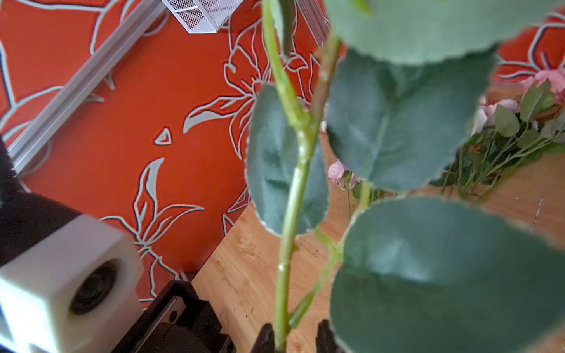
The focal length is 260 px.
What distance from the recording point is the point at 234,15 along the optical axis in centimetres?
62.1

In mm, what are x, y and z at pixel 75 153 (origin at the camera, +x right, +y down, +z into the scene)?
(-399, -42, 531)

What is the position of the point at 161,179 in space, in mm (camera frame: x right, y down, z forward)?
(-286, 8, 639)

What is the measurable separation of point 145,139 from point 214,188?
20.3 cm

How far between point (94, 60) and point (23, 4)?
0.106 meters

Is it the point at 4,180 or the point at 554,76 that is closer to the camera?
the point at 4,180

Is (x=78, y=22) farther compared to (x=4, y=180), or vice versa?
(x=78, y=22)

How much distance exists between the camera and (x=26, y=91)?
1.536 ft

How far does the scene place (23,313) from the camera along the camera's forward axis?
0.258 ft

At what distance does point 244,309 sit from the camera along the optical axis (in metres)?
0.554

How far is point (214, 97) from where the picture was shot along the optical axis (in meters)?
0.652

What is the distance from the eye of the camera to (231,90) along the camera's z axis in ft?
2.201

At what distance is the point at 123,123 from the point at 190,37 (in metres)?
0.223

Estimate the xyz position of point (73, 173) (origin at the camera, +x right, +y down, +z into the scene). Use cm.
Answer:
(-40.9, -0.4, 54.0)

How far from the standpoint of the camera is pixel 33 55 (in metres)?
0.460

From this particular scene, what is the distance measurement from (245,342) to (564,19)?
29.10 inches

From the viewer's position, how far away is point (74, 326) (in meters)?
0.086

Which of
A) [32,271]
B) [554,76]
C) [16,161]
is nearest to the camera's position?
[32,271]

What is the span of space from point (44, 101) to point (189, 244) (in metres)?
0.419

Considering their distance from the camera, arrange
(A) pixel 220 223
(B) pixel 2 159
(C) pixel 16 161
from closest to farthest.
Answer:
1. (B) pixel 2 159
2. (C) pixel 16 161
3. (A) pixel 220 223

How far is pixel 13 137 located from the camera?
474mm

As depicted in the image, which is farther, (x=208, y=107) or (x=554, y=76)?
(x=208, y=107)

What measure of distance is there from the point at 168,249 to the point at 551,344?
2.432ft
